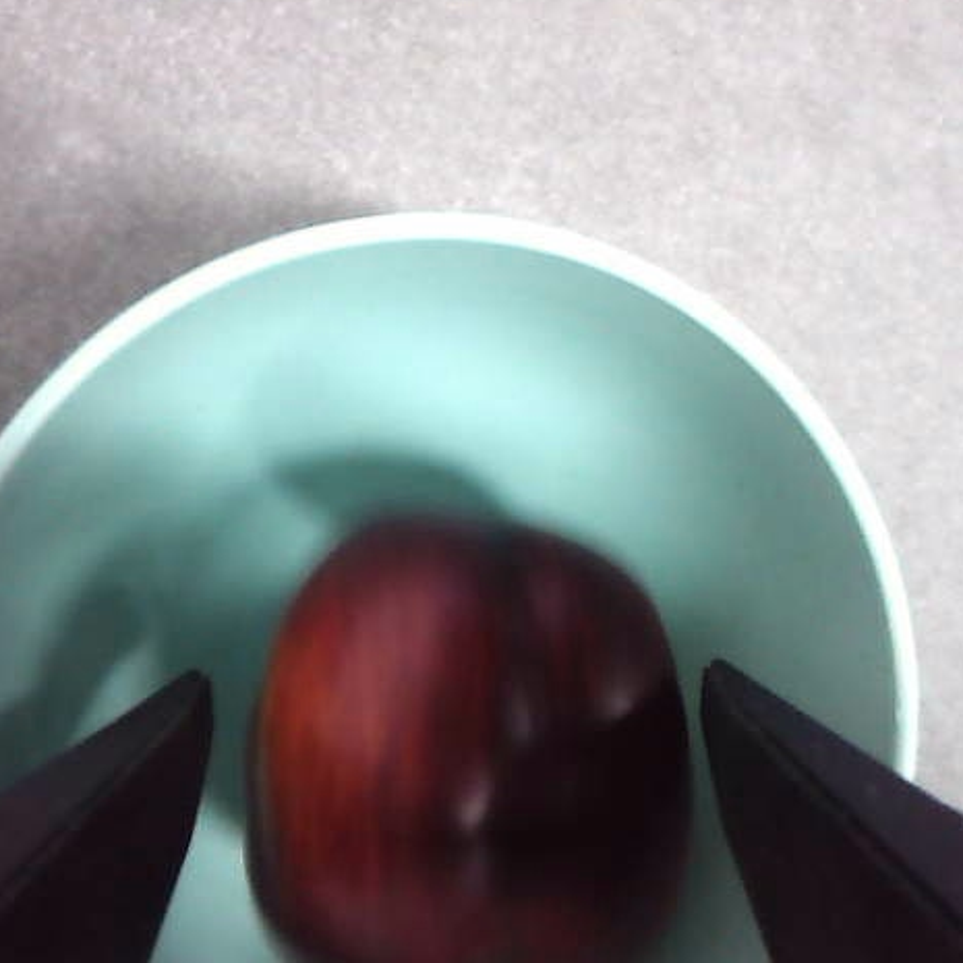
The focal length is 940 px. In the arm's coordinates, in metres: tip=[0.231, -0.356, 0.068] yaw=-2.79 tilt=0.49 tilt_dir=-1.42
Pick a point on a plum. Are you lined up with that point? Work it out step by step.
Plum: at (467, 759)
Where the gripper would land: (468, 693)
Offset right in the picture ≈ -0.002 m
Offset up in the picture ≈ -0.006 m
Picture right, in the arm's axes = (cos(yaw), sin(yaw)) = (cos(-2.79), sin(-2.79)) = (-0.939, -0.344)
Picture up, in the arm's axes = (-sin(yaw), cos(yaw)) = (0.344, -0.939)
Move = offset right × picture right + offset up × picture up = -0.002 × (-0.939, -0.344) + (-0.006) × (0.344, -0.939) = (0.000, 0.006) m
New position = tip + move = (0.231, -0.356) + (0.000, 0.006) = (0.231, -0.350) m
Distance to move = √(0.000² + 0.006²) = 0.006 m
Lined up (within 0.02 m)? 0.006 < 0.02, so yes
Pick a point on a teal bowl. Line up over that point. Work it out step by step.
Teal bowl: at (402, 319)
Where the gripper would land: (468, 693)
Offset right in the picture ≈ -0.008 m
Offset up in the picture ≈ 0.052 m
Picture right, in the arm's axes = (cos(yaw), sin(yaw)) = (cos(-2.79), sin(-2.79)) = (-0.939, -0.344)
Picture up, in the arm's axes = (-sin(yaw), cos(yaw)) = (0.344, -0.939)
Move = offset right × picture right + offset up × picture up = -0.008 × (-0.939, -0.344) + 0.052 × (0.344, -0.939) = (0.025, -0.046) m
New position = tip + move = (0.231, -0.356) + (0.025, -0.046) = (0.256, -0.402) m
Distance to move = √(0.025² + (-0.046)²) = 0.052 m
Lined up before the move (within 0.02 m)? 0.052 ≥ 0.02, so no
